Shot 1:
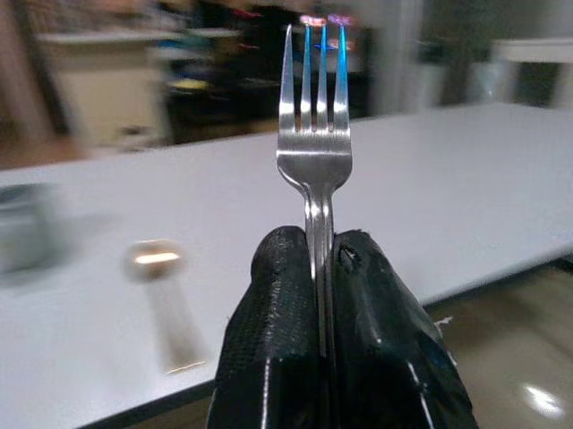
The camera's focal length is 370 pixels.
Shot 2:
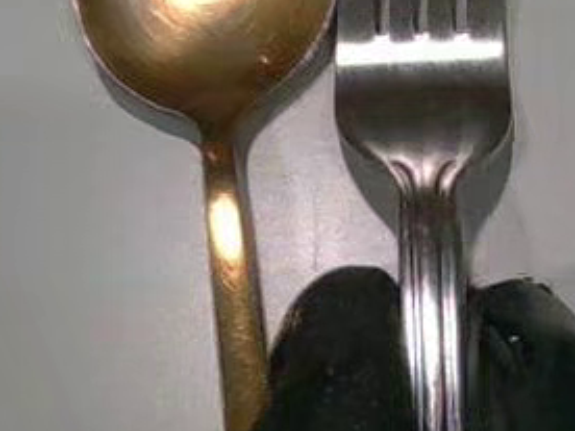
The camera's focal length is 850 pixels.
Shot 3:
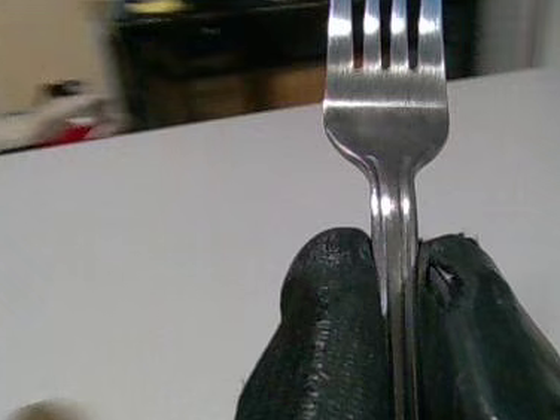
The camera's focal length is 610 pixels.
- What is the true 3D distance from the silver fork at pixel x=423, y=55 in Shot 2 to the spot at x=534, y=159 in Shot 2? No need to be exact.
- 0.02 m
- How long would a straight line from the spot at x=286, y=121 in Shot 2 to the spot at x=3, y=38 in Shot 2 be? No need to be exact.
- 0.05 m
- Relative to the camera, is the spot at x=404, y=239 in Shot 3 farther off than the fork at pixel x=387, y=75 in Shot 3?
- No
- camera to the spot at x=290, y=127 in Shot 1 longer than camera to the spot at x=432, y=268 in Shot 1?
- No
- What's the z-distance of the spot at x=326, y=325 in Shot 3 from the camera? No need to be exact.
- 0.07 m
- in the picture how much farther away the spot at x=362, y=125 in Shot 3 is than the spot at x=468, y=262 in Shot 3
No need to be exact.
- 0.04 m
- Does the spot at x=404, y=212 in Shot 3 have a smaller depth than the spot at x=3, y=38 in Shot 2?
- Yes
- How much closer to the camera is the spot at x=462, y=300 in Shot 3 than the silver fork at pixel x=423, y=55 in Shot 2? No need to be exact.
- 0.04 m
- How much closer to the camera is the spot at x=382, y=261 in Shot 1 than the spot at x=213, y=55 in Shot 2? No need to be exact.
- 0.05 m
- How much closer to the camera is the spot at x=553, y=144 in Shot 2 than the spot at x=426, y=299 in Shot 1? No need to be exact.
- 0.24 m
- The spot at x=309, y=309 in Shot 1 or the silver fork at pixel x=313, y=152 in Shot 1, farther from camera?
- The silver fork at pixel x=313, y=152 in Shot 1
